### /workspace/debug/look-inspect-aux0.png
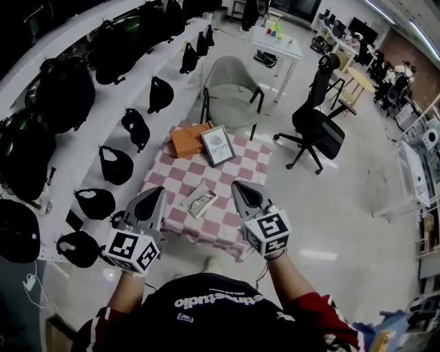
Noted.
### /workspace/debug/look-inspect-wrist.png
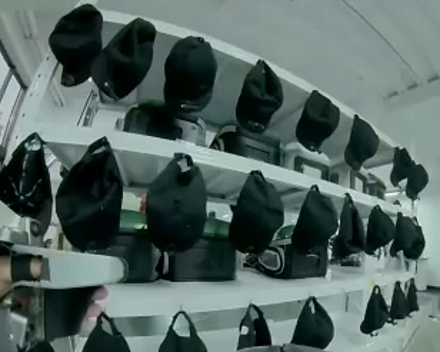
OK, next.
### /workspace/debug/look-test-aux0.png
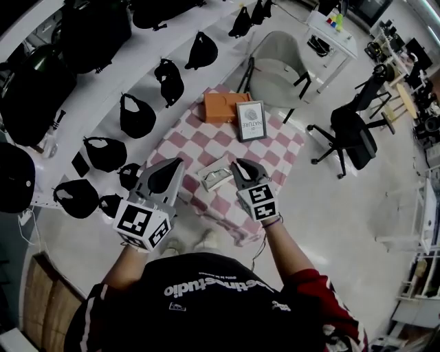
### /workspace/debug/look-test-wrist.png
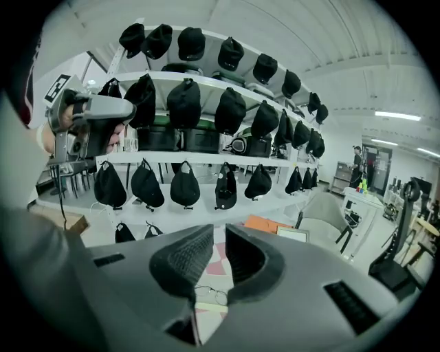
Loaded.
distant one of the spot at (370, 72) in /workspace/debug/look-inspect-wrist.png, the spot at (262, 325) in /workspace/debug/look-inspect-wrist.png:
spot at (370, 72) in /workspace/debug/look-inspect-wrist.png
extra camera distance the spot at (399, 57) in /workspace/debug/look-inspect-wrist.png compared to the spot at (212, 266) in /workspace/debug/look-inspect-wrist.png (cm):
73.5
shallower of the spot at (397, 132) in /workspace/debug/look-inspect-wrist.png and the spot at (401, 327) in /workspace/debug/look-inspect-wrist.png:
spot at (401, 327) in /workspace/debug/look-inspect-wrist.png
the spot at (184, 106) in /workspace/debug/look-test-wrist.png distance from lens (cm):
36.9
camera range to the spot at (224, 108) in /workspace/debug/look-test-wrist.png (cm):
43.4
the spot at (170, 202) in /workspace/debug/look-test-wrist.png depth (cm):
71.1
